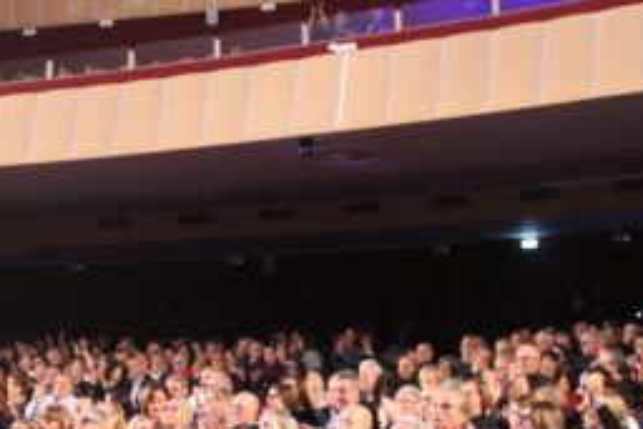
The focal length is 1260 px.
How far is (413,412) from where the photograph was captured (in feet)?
15.4

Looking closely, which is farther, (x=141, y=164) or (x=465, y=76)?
(x=141, y=164)

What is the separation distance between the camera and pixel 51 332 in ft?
37.8

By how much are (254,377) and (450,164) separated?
7.60ft

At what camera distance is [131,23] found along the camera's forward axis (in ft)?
37.5

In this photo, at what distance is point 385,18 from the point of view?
757 cm

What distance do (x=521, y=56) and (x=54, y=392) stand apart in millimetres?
3156

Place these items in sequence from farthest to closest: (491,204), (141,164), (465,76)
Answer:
1. (491,204)
2. (141,164)
3. (465,76)

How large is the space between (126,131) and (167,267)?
3353mm

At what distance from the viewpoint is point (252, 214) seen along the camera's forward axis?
10.7m

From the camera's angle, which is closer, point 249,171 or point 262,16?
point 249,171

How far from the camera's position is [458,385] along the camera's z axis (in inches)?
184

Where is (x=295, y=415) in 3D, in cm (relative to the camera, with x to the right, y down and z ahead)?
(-12, 92, 570)

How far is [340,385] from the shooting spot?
5128 mm

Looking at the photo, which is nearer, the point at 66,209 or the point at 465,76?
the point at 465,76

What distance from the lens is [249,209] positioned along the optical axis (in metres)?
10.7

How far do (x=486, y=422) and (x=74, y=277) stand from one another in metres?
7.25

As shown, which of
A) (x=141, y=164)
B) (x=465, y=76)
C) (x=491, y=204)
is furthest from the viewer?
(x=491, y=204)

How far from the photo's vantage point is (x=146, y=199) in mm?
10205

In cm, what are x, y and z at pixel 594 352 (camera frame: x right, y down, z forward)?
(131, 67, 616)

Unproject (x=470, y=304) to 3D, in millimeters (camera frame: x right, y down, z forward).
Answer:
(1219, 745, 10389)

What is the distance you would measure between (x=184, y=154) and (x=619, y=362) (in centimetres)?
354

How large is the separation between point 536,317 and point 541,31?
3.69m
